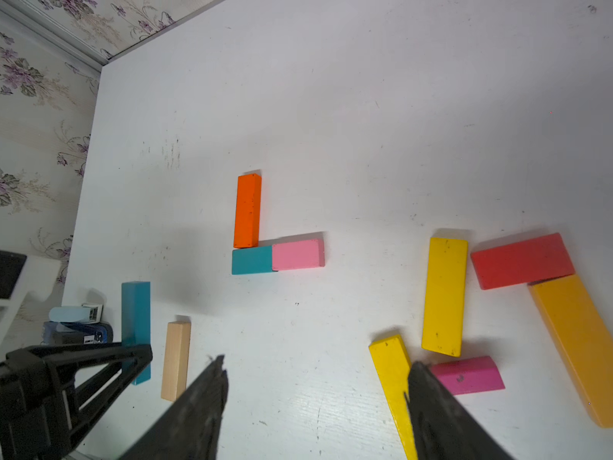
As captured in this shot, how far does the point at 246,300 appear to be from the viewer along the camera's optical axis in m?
0.317

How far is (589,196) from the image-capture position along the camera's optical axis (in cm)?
20.1

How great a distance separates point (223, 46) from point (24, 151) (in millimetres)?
479

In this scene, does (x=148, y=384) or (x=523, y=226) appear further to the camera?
(x=148, y=384)

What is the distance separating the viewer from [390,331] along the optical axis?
0.802 ft

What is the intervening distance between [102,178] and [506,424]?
0.677m

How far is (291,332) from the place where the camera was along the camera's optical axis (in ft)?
0.939

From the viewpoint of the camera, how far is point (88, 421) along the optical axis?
0.203 metres

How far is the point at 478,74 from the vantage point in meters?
0.251

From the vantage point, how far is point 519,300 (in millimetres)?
208

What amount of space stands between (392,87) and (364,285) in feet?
0.673

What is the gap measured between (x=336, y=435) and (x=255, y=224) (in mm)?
225

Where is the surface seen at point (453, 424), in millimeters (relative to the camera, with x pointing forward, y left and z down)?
(68, -39, 48)

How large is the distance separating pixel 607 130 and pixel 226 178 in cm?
39.0

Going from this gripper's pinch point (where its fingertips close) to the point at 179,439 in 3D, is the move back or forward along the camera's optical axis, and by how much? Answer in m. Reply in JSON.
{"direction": "back", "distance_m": 0.026}

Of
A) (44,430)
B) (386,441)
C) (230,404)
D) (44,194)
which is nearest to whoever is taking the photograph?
(44,430)

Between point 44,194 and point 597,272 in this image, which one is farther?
point 44,194

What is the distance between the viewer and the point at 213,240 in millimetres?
355

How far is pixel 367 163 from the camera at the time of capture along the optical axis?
282 mm

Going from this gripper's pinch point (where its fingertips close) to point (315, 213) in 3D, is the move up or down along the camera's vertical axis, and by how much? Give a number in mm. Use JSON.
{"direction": "up", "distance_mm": 69}

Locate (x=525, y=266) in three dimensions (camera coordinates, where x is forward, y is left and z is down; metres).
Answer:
(0.199, -0.171, 0.027)

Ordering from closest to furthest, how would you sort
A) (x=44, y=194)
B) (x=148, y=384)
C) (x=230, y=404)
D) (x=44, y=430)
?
(x=44, y=430), (x=230, y=404), (x=148, y=384), (x=44, y=194)

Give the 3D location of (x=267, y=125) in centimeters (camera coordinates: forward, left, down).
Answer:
(35.1, 5.3, -13.3)

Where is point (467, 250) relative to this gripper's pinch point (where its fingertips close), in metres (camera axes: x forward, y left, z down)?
(0.123, -0.130, -0.035)

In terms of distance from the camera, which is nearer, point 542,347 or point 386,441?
point 542,347

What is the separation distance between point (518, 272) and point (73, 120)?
862 millimetres

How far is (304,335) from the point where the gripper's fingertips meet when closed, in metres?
0.193
